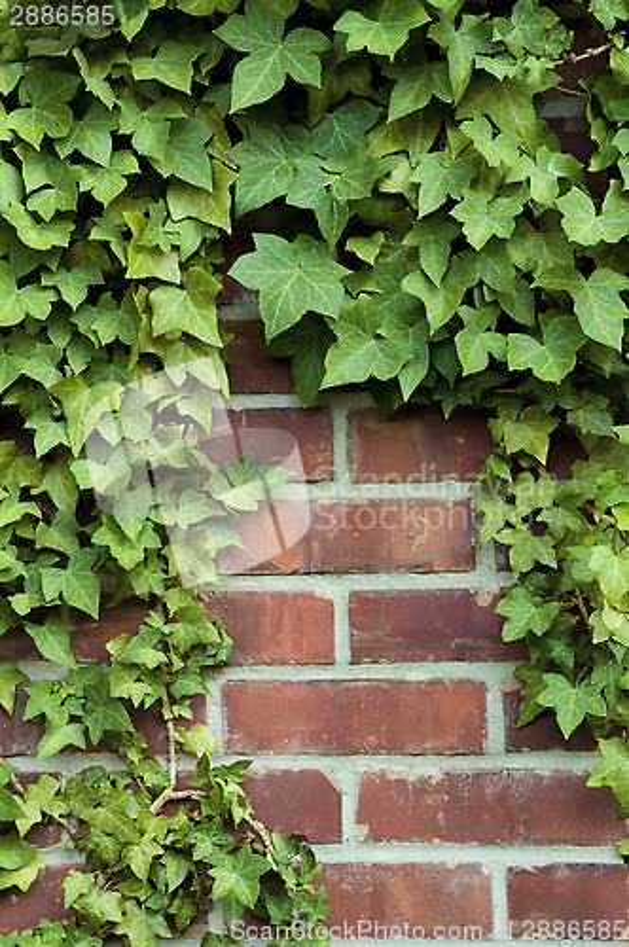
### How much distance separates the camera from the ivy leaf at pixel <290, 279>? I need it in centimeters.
About 101.0cm.

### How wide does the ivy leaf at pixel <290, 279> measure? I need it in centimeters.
My estimate is 8.6cm.

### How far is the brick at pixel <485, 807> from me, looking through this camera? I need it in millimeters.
Maybe 1051mm.

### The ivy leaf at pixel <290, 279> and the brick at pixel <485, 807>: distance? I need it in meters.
0.442m or so.

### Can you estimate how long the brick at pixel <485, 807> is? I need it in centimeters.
Estimated 20.3cm.

